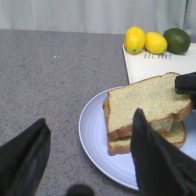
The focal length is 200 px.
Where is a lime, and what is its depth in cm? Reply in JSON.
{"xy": [176, 39], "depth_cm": 58.2}
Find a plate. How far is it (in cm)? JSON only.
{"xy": [94, 131], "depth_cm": 36.9}
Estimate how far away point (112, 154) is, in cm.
33.7
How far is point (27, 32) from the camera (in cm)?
70.5
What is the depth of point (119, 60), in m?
0.58
